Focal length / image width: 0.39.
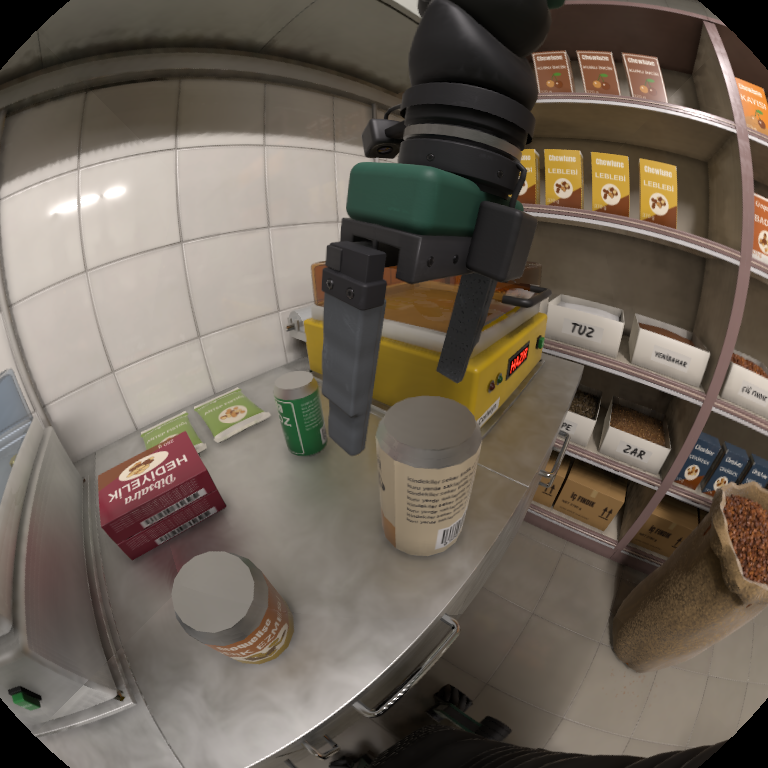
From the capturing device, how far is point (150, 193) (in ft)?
1.17

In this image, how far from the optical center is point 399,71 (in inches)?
19.93

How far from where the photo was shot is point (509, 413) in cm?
50.1

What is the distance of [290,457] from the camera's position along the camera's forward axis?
1.386ft

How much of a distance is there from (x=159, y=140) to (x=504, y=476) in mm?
837

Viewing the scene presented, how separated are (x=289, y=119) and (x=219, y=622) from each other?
86.7 cm

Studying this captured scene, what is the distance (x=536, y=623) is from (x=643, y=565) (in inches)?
23.06

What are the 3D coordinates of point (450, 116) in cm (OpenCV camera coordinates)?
(2.8, -11.4, 8.9)

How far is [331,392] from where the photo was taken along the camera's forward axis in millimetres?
154

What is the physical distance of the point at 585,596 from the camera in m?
0.80

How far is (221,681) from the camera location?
0.14 meters

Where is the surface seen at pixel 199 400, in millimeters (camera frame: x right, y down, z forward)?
(-411, 37, 579)

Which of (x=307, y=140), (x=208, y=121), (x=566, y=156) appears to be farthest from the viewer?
(x=566, y=156)

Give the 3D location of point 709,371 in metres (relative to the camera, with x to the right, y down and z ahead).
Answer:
(1.007, -0.039, 0.526)

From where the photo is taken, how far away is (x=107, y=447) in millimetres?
417

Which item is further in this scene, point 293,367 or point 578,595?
point 578,595

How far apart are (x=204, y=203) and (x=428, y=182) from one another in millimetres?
594

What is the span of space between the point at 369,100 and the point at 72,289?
86.6 centimetres

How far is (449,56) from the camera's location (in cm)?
6.9

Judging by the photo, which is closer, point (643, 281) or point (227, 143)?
point (227, 143)

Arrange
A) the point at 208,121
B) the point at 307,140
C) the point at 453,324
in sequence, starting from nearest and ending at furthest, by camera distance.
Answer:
the point at 453,324
the point at 208,121
the point at 307,140

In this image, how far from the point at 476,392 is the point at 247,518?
33.9 centimetres

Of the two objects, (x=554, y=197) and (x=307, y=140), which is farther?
(x=554, y=197)
